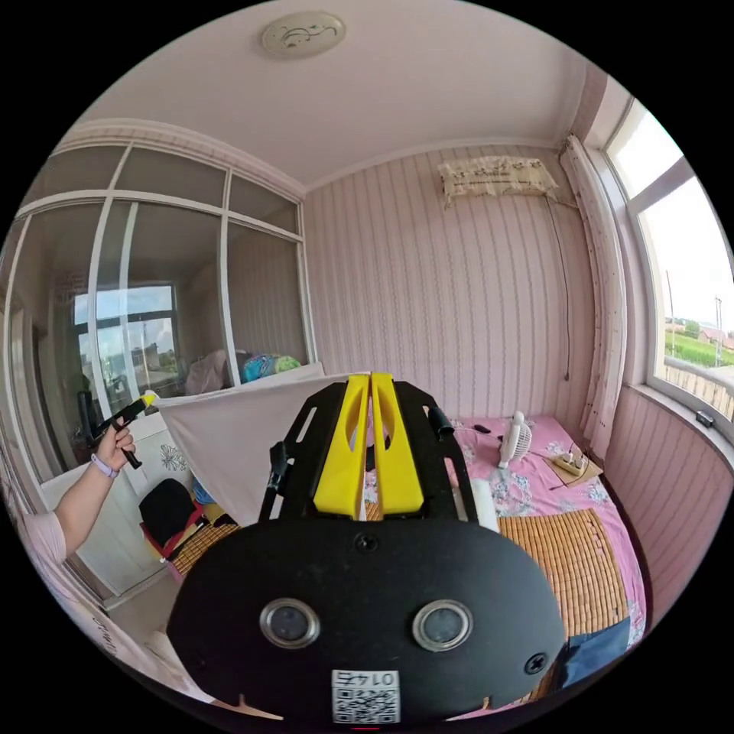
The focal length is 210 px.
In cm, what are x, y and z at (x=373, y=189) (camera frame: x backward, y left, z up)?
(-163.5, -5.7, 178.4)

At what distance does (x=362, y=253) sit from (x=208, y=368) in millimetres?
1665

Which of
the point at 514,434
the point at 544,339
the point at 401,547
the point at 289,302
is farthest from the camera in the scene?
the point at 289,302

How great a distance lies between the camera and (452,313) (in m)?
1.746

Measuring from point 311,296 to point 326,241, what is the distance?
0.609m

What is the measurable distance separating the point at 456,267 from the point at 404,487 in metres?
1.973

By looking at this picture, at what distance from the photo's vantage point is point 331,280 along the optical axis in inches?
81.13

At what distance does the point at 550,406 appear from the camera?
1.567 m

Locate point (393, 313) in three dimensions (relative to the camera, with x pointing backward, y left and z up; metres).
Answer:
(-1.939, -0.239, 0.557)

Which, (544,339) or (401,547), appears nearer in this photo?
(401,547)

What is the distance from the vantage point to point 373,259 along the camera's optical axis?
1848 mm

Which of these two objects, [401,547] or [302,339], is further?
[302,339]

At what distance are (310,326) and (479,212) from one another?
6.620ft

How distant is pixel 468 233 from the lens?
1494 mm

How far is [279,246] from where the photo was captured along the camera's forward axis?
6.031 ft

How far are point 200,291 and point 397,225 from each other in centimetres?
172.1

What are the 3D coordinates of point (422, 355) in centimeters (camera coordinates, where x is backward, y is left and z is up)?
(-194.3, -50.7, 17.4)

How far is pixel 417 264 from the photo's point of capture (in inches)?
68.00

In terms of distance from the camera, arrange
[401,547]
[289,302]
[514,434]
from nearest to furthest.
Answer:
[401,547] → [514,434] → [289,302]

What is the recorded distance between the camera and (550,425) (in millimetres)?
1399

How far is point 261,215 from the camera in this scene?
153.9 cm

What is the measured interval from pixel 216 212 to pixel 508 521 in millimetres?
2667

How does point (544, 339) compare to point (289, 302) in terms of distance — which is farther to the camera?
point (289, 302)
